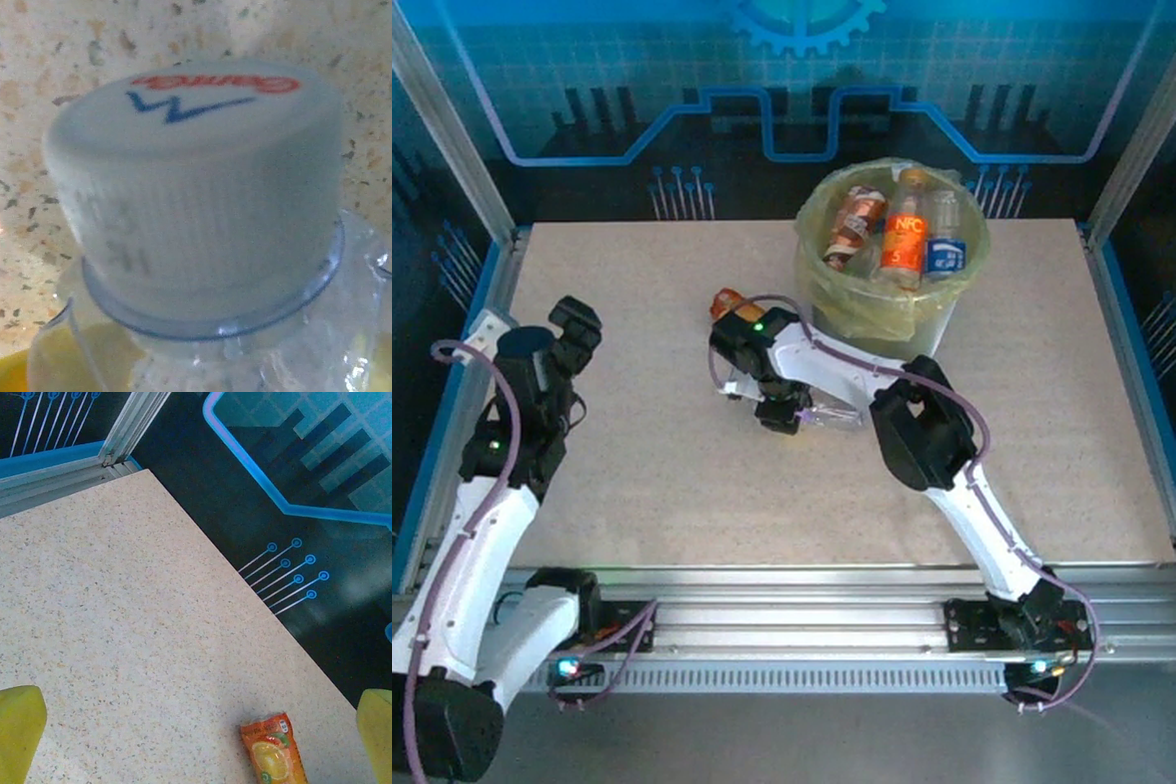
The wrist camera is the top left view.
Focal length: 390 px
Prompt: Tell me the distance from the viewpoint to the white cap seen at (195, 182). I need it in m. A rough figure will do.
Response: ~0.06 m

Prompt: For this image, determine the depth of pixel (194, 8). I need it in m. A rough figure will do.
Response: ~0.06 m

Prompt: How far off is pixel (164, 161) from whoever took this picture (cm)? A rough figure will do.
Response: ~6 cm

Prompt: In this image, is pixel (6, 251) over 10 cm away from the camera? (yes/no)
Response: no

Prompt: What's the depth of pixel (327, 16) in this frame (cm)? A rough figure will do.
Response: ~7 cm

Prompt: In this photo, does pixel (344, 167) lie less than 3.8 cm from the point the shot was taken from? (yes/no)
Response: no

